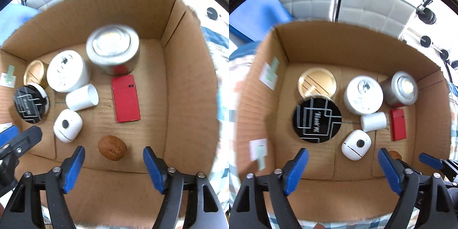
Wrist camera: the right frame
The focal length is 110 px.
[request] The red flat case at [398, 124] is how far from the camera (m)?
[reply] 0.213 meters.
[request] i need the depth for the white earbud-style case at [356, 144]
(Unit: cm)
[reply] Estimated at 18.1 centimeters.
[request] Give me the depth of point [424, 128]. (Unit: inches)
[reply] It's roughly 7.9 inches from the lens.
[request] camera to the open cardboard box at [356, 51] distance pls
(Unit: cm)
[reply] Maybe 16.7 centimeters.
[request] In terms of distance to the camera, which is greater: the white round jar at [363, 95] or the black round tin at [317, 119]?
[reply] Probably the white round jar.
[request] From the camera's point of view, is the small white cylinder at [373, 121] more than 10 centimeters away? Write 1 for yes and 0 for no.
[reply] 1
